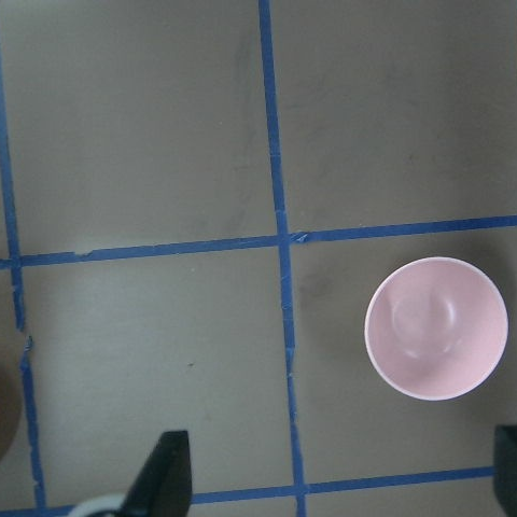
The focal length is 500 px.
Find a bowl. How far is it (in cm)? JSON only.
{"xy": [436, 315], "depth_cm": 46.1}
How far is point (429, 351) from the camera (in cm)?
46.2
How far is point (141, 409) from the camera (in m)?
0.463
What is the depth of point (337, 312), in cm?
46.4
